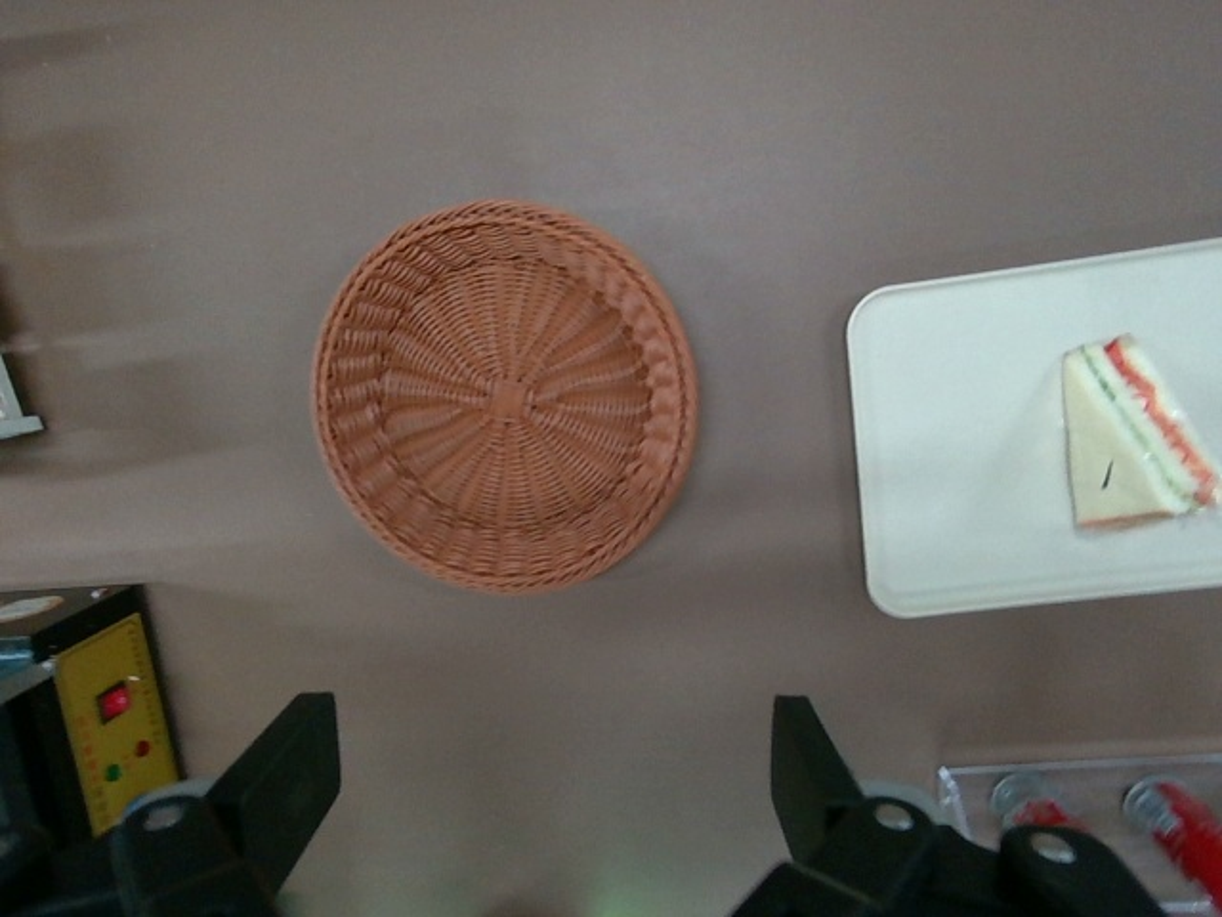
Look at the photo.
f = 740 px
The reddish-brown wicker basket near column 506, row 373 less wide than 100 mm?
Nope.

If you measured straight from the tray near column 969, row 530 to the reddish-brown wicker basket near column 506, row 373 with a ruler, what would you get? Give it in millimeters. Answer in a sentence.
Measured in 3D, the distance from the tray near column 969, row 530 to the reddish-brown wicker basket near column 506, row 373 is 391 mm.

